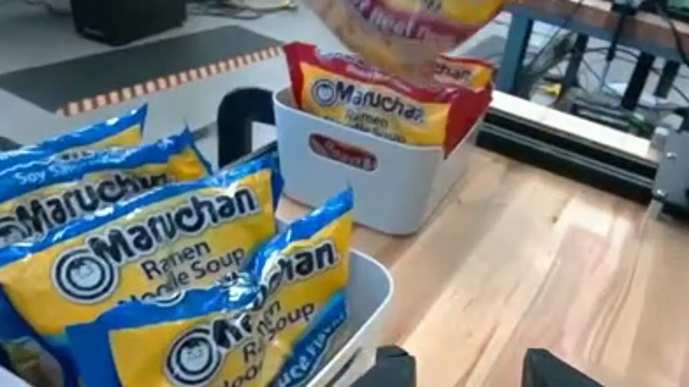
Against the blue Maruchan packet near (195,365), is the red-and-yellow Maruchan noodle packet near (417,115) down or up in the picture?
up
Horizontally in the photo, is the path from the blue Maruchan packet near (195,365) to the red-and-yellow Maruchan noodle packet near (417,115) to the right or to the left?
right
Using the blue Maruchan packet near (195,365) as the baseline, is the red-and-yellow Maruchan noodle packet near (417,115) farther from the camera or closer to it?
farther
